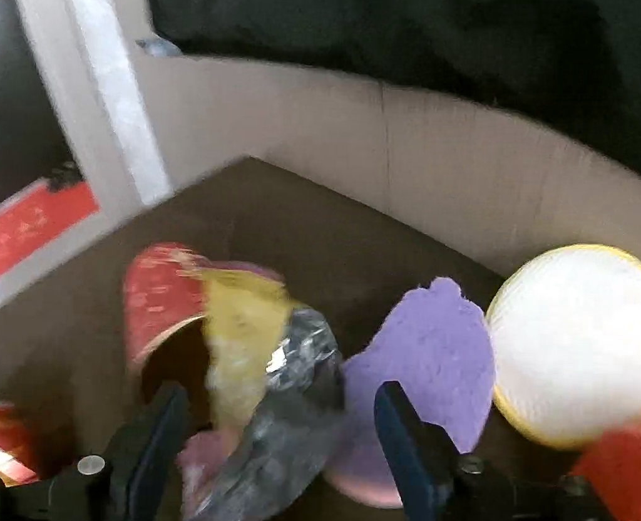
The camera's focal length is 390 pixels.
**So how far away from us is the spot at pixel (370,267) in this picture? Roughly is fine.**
Looks like 244 millimeters.

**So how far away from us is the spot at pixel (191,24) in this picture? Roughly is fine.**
The camera is 310 millimeters from the spot at pixel (191,24).

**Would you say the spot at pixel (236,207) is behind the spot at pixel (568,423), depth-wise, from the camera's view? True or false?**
true

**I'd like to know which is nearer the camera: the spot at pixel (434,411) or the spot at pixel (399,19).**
The nearer one is the spot at pixel (434,411).

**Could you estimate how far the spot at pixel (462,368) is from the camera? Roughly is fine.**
Its depth is about 150 millimeters.

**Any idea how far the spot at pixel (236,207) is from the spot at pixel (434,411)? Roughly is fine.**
My estimate is 227 millimeters.

